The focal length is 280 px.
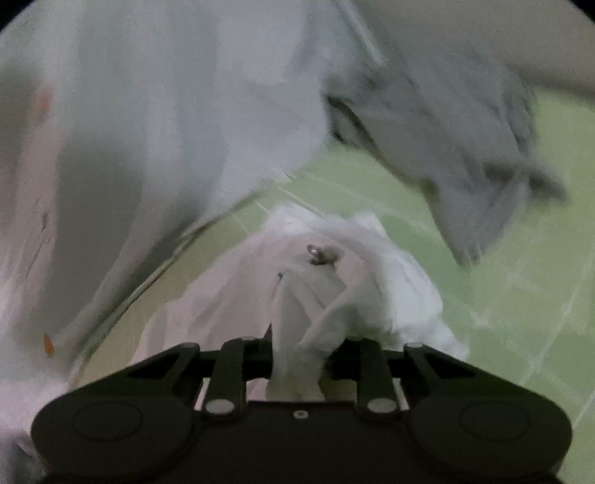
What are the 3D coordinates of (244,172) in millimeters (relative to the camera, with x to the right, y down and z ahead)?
(-96, -139, 432)

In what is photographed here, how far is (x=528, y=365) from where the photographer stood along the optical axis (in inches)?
4.61

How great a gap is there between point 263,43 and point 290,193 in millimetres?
245

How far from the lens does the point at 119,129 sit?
1.074ft

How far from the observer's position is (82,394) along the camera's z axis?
0.047 meters

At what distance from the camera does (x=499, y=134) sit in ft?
0.703

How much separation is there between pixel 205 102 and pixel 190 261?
0.266 m

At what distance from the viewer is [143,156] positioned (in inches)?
14.51

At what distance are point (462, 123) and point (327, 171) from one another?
189 millimetres

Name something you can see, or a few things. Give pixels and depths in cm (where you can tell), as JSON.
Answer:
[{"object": "grey garment", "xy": [465, 149], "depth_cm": 23.1}, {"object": "metal button", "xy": [322, 255]}]

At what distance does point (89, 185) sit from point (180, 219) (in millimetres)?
184

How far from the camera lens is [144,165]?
378mm

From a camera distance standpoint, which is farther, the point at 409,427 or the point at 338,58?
the point at 338,58

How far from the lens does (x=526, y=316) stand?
0.444 ft

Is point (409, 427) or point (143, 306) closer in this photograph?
point (409, 427)

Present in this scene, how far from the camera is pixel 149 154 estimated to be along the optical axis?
37.1cm

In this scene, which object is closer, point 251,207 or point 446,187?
point 446,187

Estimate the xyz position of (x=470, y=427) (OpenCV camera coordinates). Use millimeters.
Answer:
(35, 36, 42)
